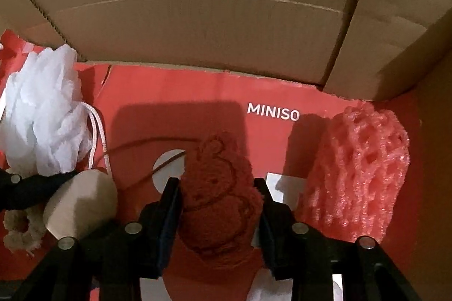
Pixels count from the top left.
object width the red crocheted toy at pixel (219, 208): 3.5 cm.
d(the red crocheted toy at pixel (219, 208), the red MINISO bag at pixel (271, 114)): 7.9 cm.
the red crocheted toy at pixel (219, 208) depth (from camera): 8.9 cm.
